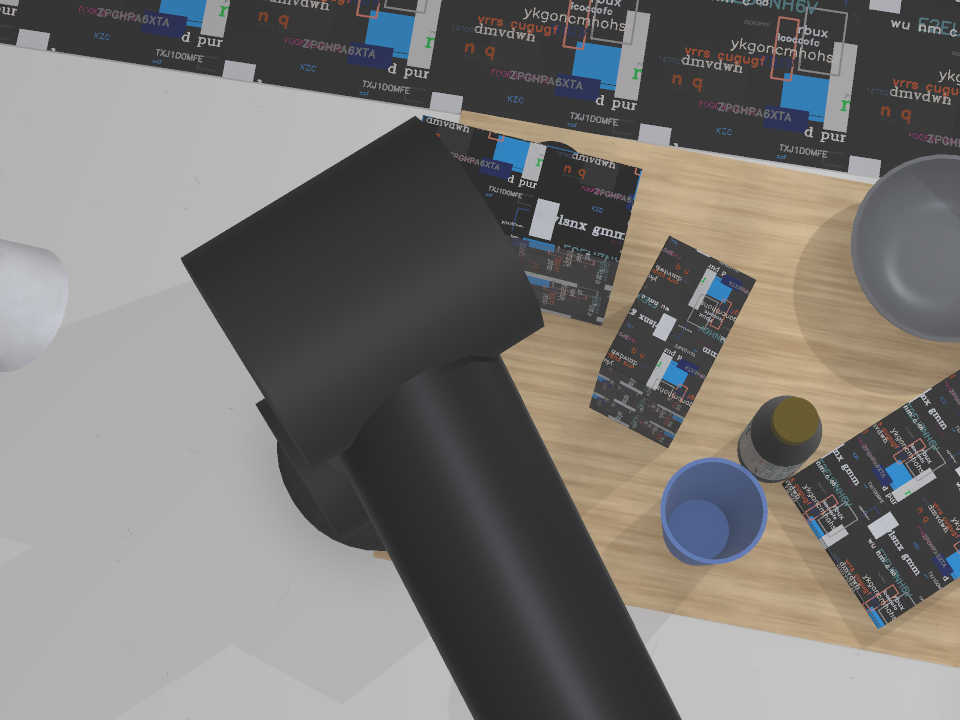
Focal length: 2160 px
Range to the box at 669,341? [cm]
139 cm

Compare the point at 506,354 with the point at 932,145: which one is closer to the camera?
the point at 506,354

Tell me the distance from the camera to the cup at 712,512. [cm]
152 cm

What depth does the camera see the bottle at 780,438 at? [cm]
141 cm

From where this photo was taken, how far away is the point at 742,6? [cm]
247 cm

Depth reading at the point at 789,335? [cm]
155 cm

